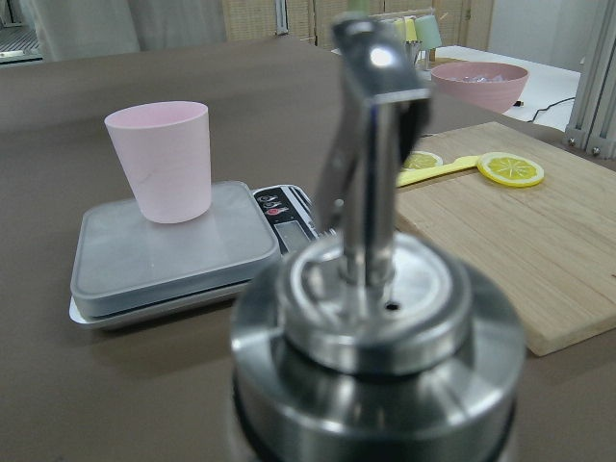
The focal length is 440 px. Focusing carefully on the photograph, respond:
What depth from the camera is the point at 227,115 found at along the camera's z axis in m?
0.747

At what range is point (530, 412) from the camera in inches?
9.54

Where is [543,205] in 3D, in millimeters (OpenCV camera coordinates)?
(210, -22, 399)

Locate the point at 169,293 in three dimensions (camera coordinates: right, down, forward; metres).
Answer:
(-0.095, 0.043, 0.304)

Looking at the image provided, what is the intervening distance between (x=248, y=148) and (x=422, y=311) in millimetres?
518

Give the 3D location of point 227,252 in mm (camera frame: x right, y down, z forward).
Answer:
(-60, 17, 326)

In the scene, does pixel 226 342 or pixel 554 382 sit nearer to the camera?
pixel 554 382

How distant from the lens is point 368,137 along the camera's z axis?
0.107m

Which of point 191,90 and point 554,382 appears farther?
point 191,90

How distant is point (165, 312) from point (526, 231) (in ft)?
0.950

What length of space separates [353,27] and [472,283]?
0.283 ft

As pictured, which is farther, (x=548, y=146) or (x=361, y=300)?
(x=548, y=146)

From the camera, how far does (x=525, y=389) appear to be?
0.255 metres

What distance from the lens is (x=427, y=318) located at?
0.119 m

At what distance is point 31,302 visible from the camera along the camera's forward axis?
34.6 centimetres

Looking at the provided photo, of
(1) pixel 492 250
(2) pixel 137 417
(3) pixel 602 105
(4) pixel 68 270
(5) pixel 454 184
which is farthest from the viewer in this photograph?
(3) pixel 602 105

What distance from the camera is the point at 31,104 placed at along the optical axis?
880mm

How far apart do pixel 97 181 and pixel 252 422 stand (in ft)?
1.594

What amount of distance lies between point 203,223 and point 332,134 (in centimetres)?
32.8

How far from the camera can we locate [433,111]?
0.701 meters

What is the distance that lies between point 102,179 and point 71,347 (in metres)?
0.296

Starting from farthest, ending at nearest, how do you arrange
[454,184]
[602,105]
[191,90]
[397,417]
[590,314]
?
[191,90], [602,105], [454,184], [590,314], [397,417]

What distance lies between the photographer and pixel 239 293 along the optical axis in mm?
324
